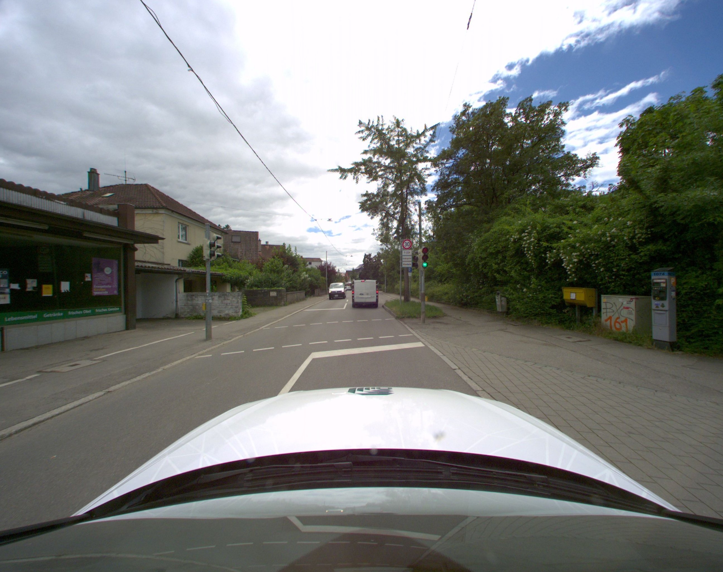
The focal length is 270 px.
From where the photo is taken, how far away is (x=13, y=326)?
262 inches

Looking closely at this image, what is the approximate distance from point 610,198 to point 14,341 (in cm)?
1673

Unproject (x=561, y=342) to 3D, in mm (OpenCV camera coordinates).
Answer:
(5266, 1537, 7305)

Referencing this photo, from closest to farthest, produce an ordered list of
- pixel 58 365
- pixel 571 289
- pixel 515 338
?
pixel 58 365 → pixel 515 338 → pixel 571 289

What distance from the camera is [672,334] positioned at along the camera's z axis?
6.17 metres

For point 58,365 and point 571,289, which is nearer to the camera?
point 58,365

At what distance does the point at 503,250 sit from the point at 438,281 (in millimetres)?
14528

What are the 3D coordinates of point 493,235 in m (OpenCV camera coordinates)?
(5.44, -2.05, 11.62)

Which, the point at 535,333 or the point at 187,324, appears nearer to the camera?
the point at 535,333

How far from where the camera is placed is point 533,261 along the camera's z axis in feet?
30.6

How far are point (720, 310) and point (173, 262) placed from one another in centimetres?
2722

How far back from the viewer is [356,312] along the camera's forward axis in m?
16.2

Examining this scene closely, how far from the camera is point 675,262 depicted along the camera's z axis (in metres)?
6.70

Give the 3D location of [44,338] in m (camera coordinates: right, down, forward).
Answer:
(-8.64, 1.44, 7.26)

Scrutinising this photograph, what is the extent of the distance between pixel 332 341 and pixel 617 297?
793cm

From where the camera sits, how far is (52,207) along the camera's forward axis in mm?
7682

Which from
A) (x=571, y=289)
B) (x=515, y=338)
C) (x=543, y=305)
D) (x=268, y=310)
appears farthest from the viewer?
(x=268, y=310)

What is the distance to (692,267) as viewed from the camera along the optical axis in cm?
640

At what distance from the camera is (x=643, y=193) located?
6970mm

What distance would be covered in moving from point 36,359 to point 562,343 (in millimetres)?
12486

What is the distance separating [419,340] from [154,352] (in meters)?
6.76

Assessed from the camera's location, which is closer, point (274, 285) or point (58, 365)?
point (58, 365)

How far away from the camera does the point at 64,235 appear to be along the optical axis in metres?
7.80
